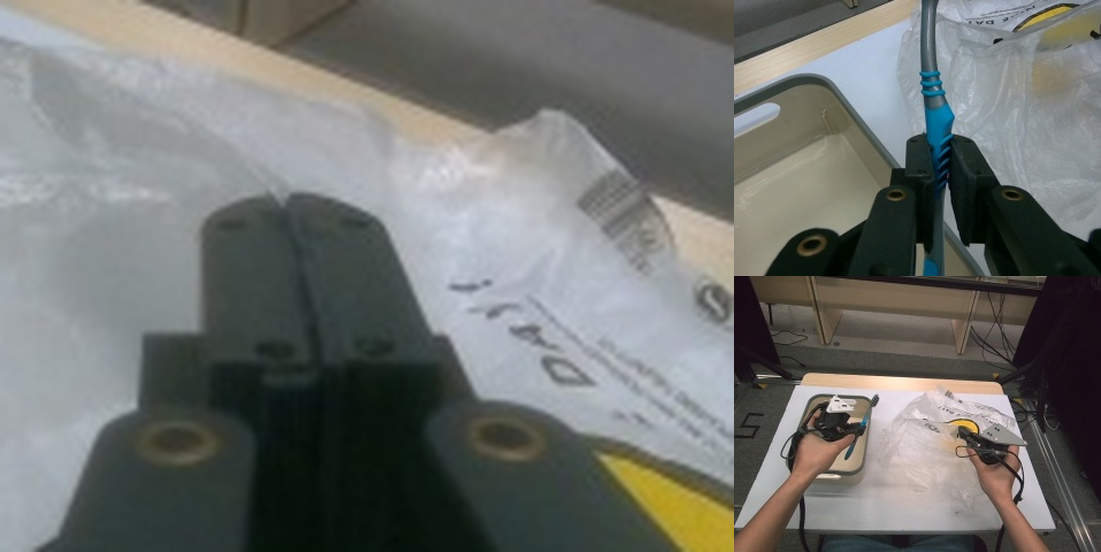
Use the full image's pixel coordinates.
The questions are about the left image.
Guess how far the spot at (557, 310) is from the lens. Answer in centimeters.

33 centimeters

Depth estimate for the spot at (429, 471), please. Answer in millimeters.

73 millimeters

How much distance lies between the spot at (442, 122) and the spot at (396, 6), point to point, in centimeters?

189 centimeters

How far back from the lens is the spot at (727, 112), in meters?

2.23 meters

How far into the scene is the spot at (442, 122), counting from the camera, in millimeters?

538 millimeters

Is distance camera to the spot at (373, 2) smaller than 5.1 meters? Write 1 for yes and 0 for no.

1

